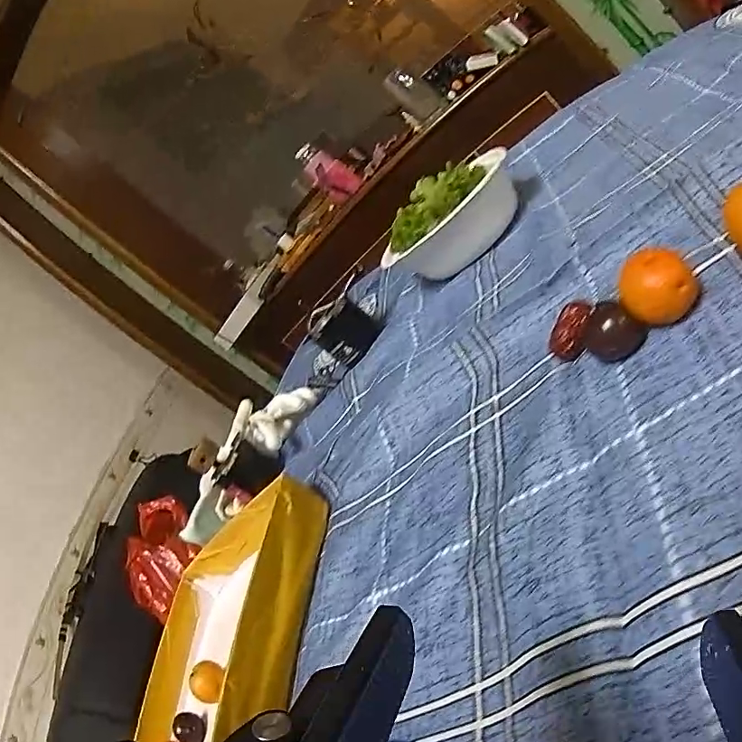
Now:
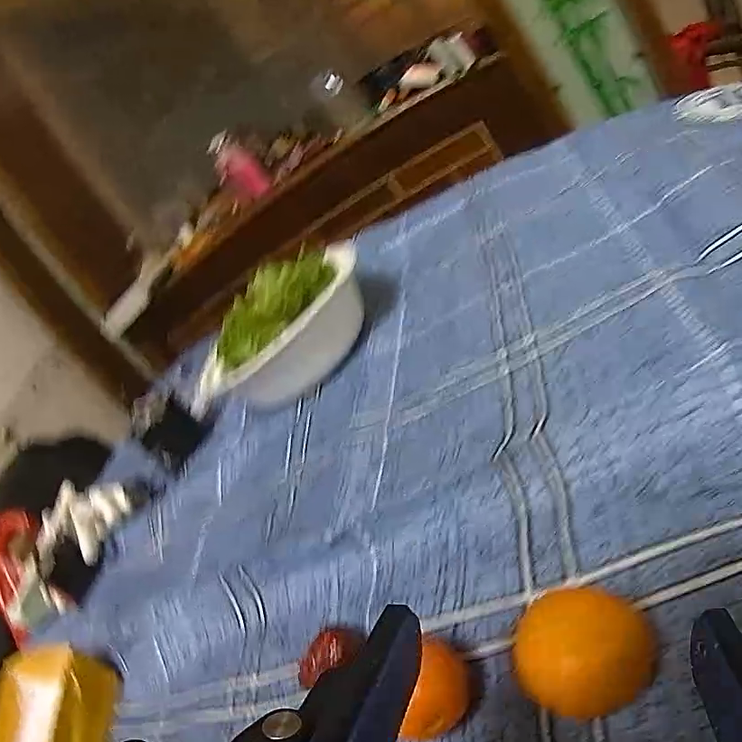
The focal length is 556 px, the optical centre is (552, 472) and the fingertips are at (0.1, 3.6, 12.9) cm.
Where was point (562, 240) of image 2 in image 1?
[666, 108]
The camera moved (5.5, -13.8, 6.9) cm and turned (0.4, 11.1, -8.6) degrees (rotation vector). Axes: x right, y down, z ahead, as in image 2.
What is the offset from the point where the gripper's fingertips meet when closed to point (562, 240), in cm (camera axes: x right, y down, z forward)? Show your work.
In image 1: (666, 108)
Lens distortion: too large to triangulate
Depth by eye ≈ 32.1 cm
Right of the camera ≈ 0.6 cm
Down from the camera ≈ -14.2 cm
From the fingertips = (right, down, depth) - fingertips = (0.6, -14.2, 32.1) - (0.1, 3.6, 12.9) = (0.5, -17.8, 19.2) cm
Between the fingers? no
